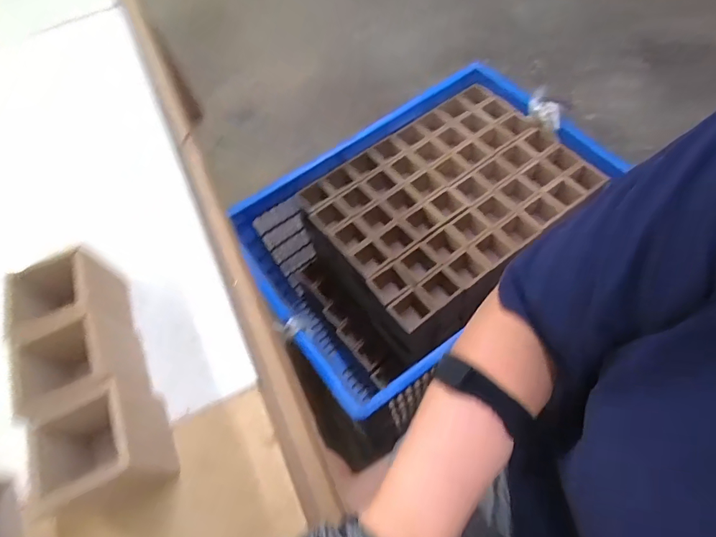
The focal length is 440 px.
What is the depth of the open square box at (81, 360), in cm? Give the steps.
Edge pixels: (11, 382), (144, 353)
Physical size ≈ 10.0 cm
Size in pixels = √((144 - 11)² + (382 - 353)²) = 136 px
Distance = focal length × physical size / size in pixels = 440 × 10.0 / 136 = 32.4 cm
